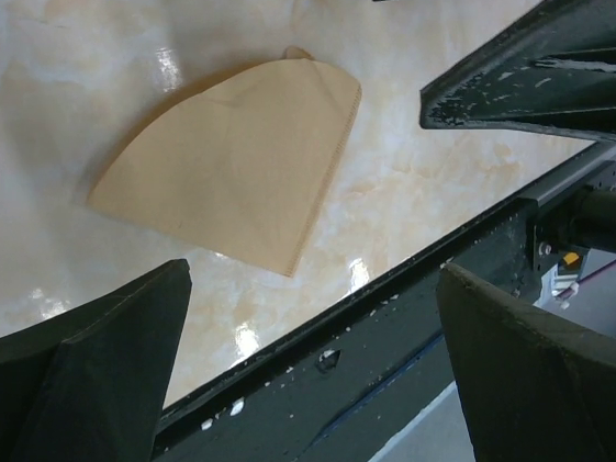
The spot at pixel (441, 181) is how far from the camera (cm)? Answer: 30.9
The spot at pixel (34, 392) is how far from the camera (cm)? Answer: 6.9
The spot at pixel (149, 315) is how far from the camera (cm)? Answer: 11.6
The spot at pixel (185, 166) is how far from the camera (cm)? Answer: 17.6
